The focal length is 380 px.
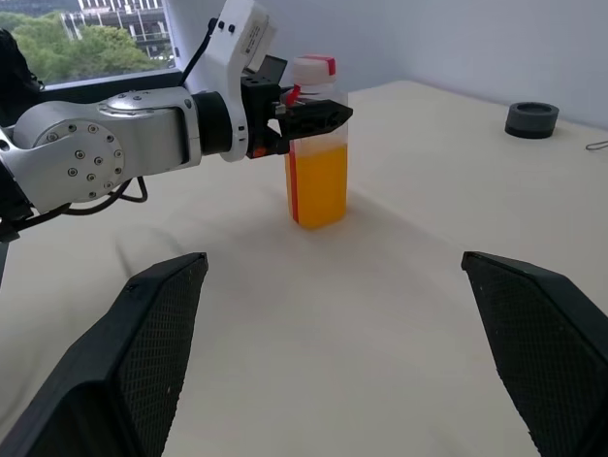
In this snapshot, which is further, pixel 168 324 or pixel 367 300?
pixel 367 300

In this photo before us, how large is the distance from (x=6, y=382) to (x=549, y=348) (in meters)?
0.331

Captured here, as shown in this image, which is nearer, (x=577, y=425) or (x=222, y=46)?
(x=577, y=425)

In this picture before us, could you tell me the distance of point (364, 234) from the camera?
1.272 ft

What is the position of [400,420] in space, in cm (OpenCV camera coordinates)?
(5.7, 11.4, 22.6)

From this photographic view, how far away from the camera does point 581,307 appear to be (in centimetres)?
6.9

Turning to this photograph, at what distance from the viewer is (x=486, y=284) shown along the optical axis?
9.4 cm

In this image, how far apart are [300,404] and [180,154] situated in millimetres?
208

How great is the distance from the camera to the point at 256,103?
0.310 meters

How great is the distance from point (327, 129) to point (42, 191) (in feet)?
0.734

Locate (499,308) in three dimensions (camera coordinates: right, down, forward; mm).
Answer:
(44, 18, 87)

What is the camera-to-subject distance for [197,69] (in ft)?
1.064

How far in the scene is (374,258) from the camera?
35.5 cm

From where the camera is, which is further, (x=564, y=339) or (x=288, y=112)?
(x=288, y=112)

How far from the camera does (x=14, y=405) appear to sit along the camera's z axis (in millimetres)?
247

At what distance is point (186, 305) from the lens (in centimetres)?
8.6

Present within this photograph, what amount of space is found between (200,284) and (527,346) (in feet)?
0.245
